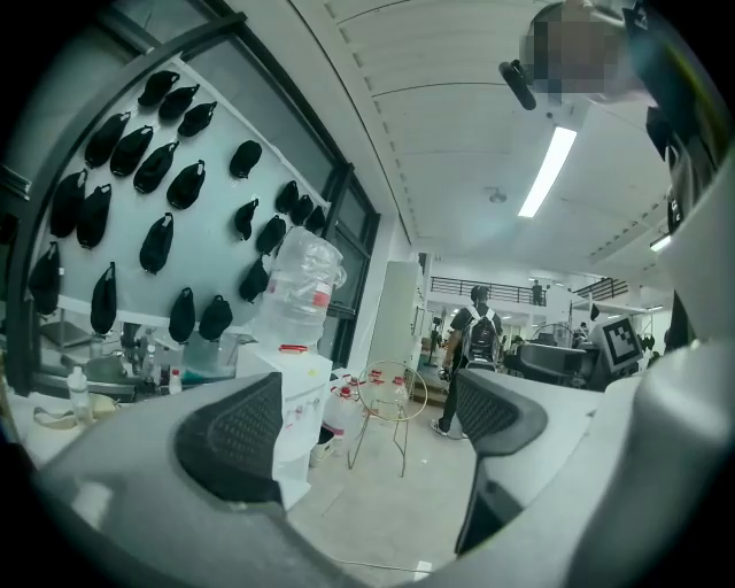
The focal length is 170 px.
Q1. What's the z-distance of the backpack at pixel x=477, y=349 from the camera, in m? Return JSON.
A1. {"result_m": 1.51}

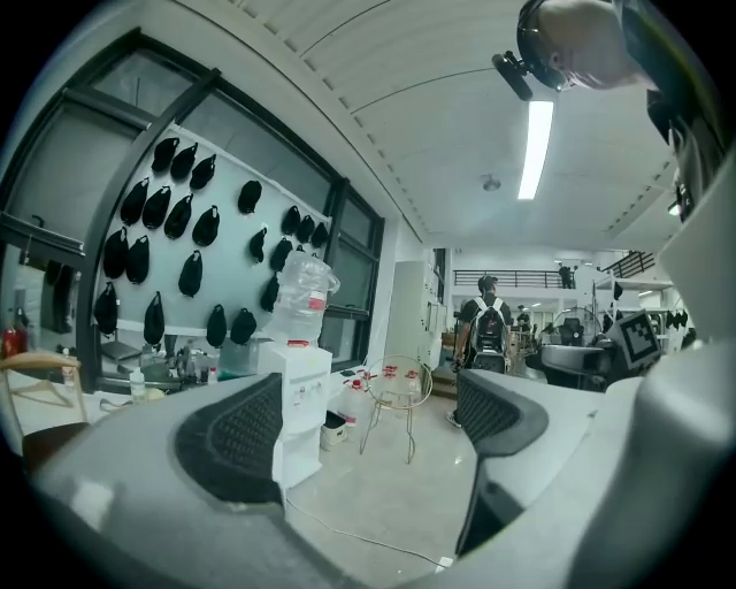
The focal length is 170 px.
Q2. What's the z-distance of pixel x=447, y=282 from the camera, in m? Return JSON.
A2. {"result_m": 6.70}

